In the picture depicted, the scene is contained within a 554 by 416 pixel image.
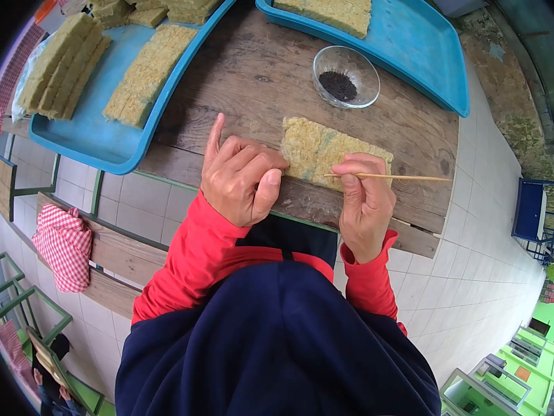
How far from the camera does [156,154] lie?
22.7 cm

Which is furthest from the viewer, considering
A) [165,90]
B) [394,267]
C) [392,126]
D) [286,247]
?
[394,267]

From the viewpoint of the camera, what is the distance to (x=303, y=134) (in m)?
0.23

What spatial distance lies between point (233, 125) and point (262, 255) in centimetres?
24.4

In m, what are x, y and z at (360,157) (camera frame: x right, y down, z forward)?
(0.091, -0.056, 0.217)

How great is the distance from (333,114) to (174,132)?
8.17 inches

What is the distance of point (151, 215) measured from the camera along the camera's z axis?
2.818 feet

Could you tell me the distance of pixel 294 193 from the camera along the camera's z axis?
0.26m

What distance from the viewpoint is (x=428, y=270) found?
1.22 metres

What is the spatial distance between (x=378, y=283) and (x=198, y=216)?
240 millimetres

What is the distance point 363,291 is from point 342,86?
28.4 cm

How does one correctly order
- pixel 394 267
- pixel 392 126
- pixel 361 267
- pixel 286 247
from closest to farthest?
pixel 361 267, pixel 392 126, pixel 286 247, pixel 394 267

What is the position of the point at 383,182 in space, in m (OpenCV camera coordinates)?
(0.101, -0.025, 0.184)

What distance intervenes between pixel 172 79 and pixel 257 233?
33.0 centimetres

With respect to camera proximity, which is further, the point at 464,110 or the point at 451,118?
the point at 451,118

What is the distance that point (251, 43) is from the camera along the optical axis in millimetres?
230

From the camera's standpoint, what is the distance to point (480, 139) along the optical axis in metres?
1.25

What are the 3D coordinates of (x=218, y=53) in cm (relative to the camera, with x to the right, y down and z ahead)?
(-8.5, -20.9, 22.5)

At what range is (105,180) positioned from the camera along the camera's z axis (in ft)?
2.77

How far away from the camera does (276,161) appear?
0.669 feet

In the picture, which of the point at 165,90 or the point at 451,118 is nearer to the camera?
the point at 165,90

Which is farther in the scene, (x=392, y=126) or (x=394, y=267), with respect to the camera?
(x=394, y=267)

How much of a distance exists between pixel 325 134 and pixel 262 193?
11.5 cm
